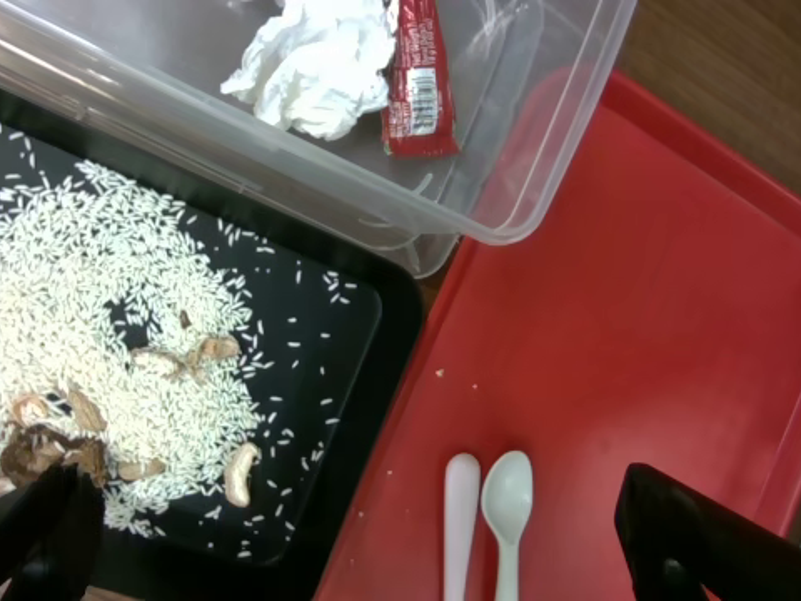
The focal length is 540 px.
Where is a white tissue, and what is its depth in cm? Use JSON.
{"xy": [309, 77], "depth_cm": 26.0}
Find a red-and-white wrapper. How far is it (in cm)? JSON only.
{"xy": [419, 111], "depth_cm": 27.9}
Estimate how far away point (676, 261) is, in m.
0.353
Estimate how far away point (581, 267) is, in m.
0.335
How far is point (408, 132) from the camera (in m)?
0.279
